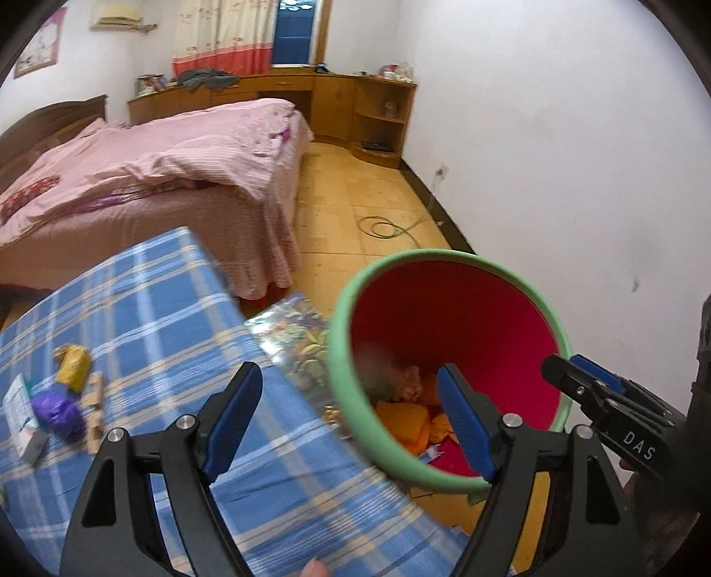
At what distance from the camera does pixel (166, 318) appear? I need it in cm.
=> 21.4 cm
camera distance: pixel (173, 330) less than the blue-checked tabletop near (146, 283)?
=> Yes
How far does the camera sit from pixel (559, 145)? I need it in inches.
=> 23.7 in
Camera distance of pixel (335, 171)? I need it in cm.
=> 201.6 cm
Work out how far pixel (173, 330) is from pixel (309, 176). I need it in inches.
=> 75.1 in
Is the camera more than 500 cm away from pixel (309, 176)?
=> No
